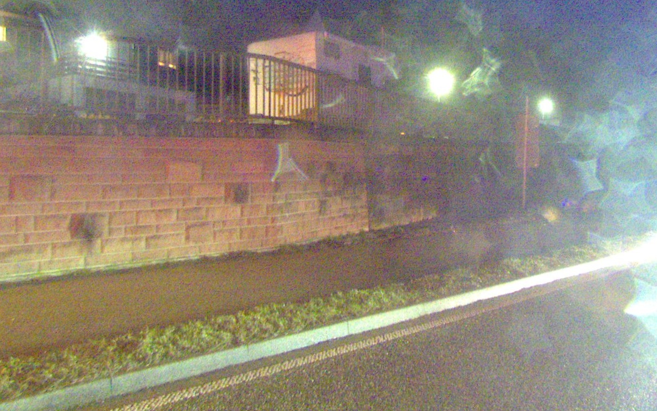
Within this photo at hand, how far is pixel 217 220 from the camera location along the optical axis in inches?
292

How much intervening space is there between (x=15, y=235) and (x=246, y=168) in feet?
9.73

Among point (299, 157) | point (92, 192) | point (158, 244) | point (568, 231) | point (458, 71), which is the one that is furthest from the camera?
point (458, 71)

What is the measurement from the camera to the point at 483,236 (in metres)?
9.61

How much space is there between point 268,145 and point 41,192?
3065mm

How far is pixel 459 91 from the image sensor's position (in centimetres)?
5974

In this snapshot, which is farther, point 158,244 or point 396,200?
point 396,200

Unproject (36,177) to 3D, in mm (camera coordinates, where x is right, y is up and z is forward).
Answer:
(-3203, 301, 5962)

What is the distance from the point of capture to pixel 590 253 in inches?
315

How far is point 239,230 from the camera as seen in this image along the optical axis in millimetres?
7657

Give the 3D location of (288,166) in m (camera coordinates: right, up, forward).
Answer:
(-0.61, 0.57, 8.27)

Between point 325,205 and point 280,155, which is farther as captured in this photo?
point 325,205

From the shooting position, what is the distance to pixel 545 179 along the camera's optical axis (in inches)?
1076

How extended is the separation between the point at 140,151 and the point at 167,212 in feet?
2.68

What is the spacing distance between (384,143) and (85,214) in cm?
672

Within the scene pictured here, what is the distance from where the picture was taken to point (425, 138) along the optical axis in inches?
527

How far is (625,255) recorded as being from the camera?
8409mm

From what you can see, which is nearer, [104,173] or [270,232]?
[104,173]

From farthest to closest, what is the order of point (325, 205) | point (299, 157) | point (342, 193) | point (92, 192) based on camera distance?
point (342, 193)
point (325, 205)
point (299, 157)
point (92, 192)

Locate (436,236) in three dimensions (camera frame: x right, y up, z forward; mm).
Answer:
(1875, -510, 9667)

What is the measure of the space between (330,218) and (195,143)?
304 cm

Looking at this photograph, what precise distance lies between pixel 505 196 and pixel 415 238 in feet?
39.3

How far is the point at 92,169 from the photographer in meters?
6.37
